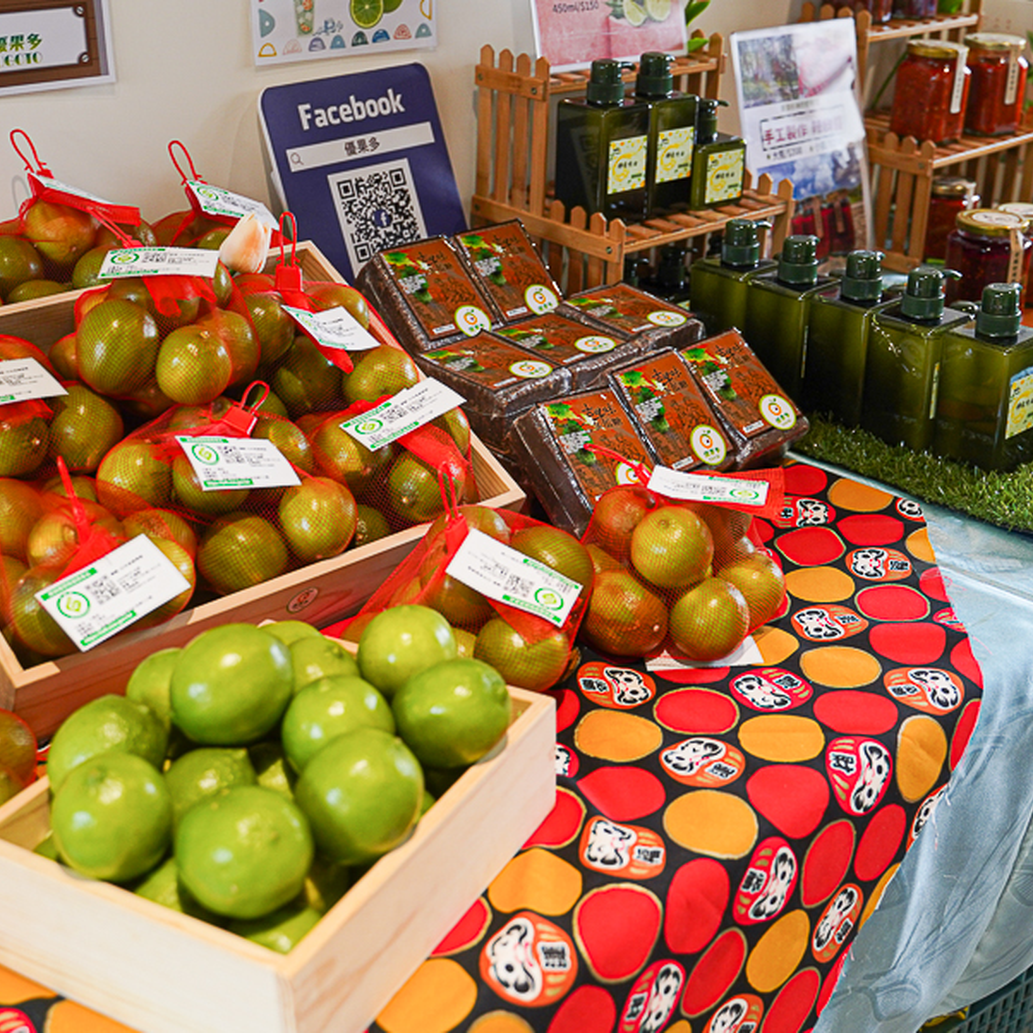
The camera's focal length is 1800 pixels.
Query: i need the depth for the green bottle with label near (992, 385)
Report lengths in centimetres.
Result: 143.6 centimetres
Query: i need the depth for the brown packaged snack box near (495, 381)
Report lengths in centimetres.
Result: 140.1 centimetres
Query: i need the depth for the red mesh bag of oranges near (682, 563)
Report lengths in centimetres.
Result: 120.0 centimetres
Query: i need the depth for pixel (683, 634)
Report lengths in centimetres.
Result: 121.4 centimetres
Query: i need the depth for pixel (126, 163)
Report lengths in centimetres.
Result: 145.9 centimetres
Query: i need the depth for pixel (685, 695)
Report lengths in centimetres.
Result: 119.9 centimetres
